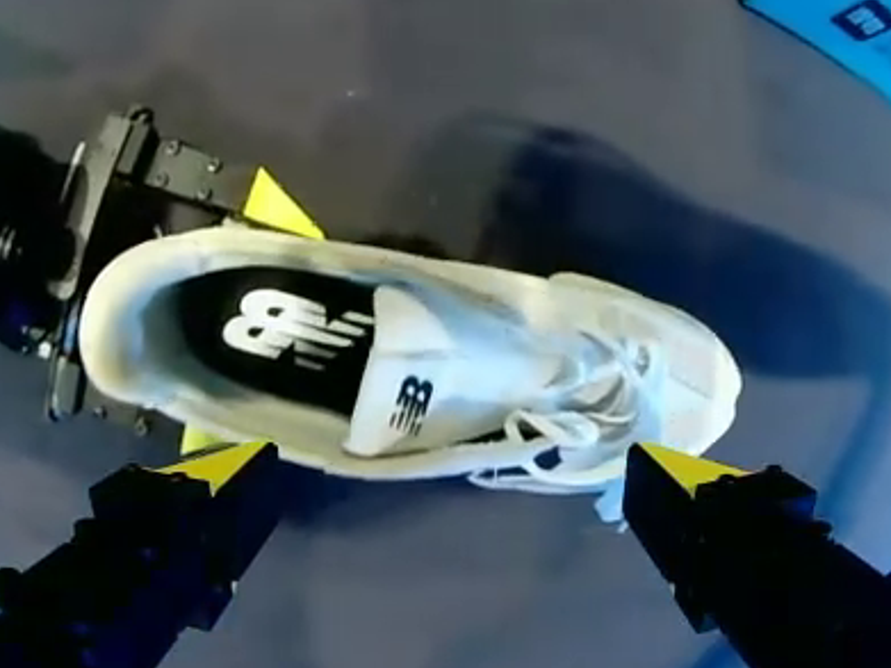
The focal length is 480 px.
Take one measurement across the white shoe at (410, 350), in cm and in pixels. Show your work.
Actual span ≈ 6.7 cm
Edge pixels: (391, 478), (424, 259)
Apparent span = √((424 - 391)² + (478 - 259)²) = 221 px
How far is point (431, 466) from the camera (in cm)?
13.9
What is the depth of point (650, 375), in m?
0.177
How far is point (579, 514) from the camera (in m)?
0.252
